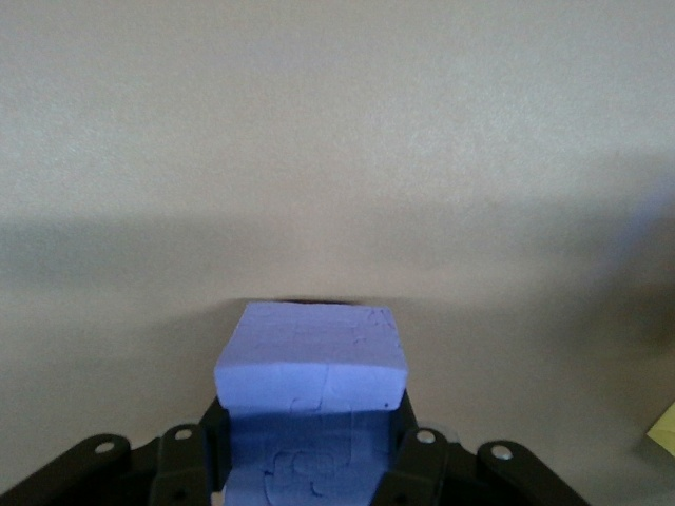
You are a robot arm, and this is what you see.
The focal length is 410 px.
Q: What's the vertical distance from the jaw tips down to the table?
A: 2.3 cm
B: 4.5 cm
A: B: 4.5 cm
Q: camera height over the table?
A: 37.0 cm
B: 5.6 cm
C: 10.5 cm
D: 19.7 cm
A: D: 19.7 cm
